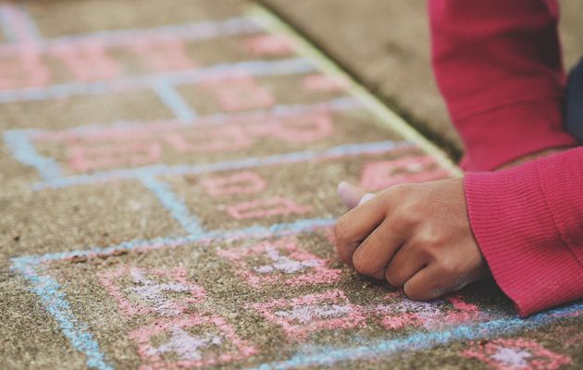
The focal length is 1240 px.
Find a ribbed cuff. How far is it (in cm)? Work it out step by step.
Pixel: (512, 133)
Opposite edges: (465, 145), (562, 119)
Span in pixels = √((562 - 465)² + (145 - 119)²) = 100 px
Physical span ≈ 7.0 cm
Depth = focal length × physical span / span in pixels = 1240 × 7.0 / 100 = 86.8 cm
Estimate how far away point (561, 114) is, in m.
0.887
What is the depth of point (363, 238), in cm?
75.4
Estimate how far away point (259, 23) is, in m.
1.284
